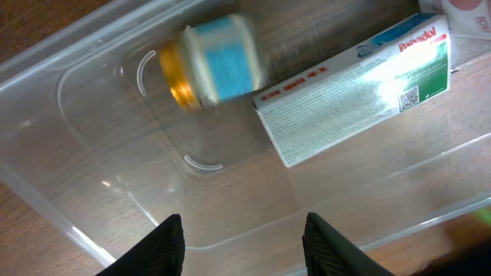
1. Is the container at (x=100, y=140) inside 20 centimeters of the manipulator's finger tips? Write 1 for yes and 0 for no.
1
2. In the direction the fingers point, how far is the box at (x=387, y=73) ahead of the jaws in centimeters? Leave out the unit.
8.2
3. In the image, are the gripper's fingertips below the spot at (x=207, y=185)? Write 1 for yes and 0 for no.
1
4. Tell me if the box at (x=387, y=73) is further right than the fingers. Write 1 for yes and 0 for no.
1
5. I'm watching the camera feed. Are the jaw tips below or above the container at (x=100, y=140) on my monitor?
below
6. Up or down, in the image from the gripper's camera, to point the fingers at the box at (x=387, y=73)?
up
